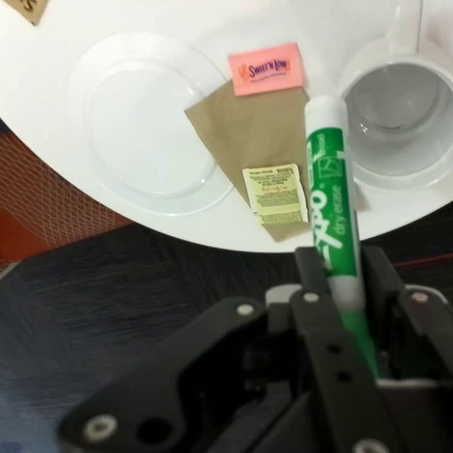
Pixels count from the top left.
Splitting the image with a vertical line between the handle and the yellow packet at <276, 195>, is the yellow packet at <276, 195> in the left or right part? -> Left
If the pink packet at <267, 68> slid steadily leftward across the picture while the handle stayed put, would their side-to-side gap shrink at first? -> No
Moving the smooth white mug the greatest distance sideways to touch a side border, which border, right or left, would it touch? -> Left
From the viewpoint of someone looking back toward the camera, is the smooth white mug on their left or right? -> Left
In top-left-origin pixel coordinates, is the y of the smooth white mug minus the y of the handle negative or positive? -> Positive
